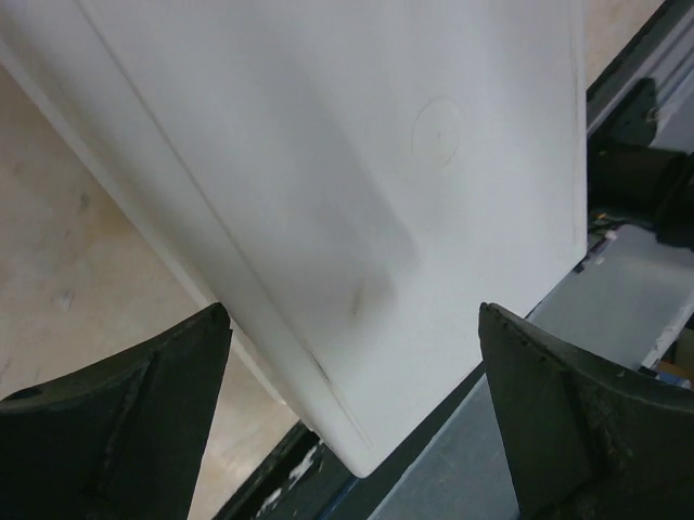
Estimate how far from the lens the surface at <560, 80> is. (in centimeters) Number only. 18.0
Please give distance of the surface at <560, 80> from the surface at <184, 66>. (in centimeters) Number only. 15.6
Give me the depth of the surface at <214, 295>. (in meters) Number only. 0.129
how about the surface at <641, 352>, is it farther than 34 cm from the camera Yep.
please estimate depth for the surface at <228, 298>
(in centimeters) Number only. 12.7
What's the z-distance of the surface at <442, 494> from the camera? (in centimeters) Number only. 43.3
